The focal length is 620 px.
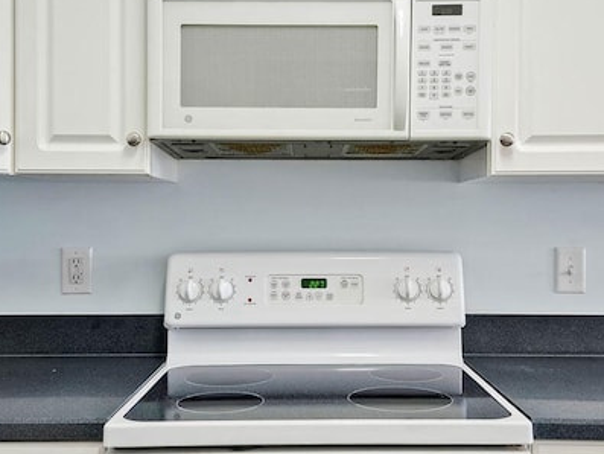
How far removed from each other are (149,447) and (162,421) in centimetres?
5

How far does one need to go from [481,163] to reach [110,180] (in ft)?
3.09

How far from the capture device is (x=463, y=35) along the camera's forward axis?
1.33 metres

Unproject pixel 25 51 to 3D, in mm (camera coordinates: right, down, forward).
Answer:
(-608, -386, 1374)

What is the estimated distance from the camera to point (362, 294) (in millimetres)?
1594

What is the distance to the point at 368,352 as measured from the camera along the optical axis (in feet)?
5.26

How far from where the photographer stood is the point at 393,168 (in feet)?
5.59

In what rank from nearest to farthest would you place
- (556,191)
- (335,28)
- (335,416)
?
1. (335,416)
2. (335,28)
3. (556,191)

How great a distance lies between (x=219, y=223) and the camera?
66.8 inches

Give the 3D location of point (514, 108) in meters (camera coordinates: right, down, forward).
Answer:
(0.47, -0.26, 1.37)

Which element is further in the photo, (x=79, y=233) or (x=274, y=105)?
(x=79, y=233)

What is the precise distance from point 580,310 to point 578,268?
0.11 metres

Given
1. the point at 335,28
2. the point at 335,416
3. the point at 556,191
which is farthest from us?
the point at 556,191

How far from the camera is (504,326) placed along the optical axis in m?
1.68

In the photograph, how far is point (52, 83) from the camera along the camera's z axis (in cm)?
138

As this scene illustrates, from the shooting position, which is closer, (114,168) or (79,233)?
(114,168)

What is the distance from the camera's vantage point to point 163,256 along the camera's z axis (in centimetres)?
170

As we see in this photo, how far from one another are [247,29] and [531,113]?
0.65 meters

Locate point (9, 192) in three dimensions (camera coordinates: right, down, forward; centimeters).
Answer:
(-79, -9, 169)

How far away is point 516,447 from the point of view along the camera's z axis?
1131 millimetres

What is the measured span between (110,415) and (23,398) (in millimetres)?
228

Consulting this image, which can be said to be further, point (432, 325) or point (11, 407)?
point (432, 325)

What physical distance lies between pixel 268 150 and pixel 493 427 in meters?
0.83
